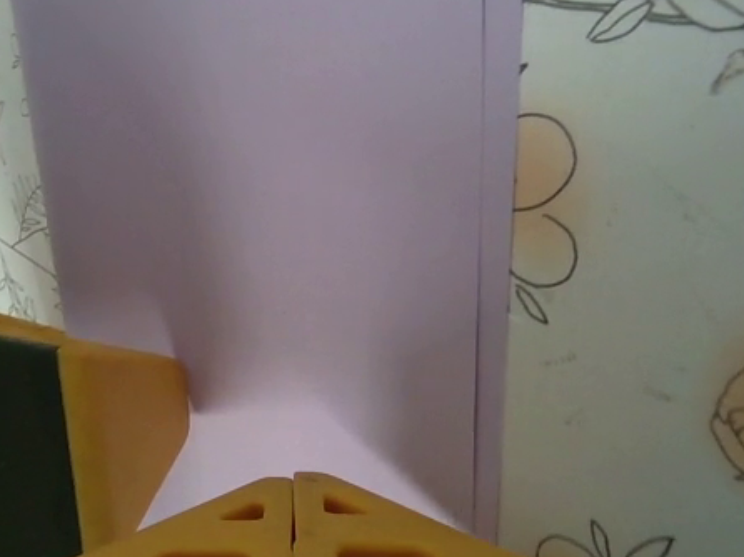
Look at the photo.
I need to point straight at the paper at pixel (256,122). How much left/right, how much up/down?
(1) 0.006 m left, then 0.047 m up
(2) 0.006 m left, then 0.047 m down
1
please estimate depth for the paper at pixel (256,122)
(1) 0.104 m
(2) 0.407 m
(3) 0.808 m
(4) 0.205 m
1
